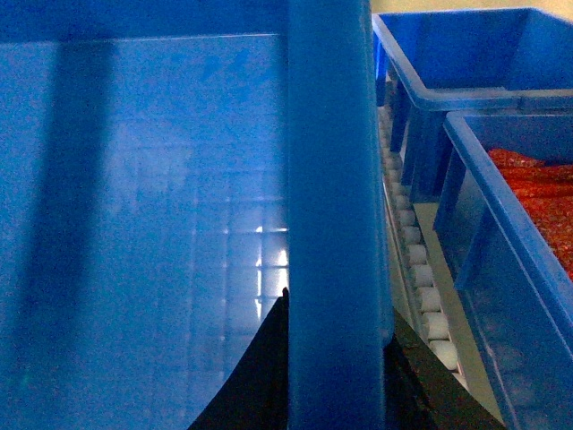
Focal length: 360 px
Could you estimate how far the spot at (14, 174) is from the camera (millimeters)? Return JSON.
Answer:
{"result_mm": 241}
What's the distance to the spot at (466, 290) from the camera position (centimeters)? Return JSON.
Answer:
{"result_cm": 40.2}
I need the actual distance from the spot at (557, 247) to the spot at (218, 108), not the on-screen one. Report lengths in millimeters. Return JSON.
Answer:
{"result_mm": 329}
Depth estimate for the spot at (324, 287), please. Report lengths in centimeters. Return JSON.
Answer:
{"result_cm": 6.5}
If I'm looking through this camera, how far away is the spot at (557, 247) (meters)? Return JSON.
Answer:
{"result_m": 0.336}
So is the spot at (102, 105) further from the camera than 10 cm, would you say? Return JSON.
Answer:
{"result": true}
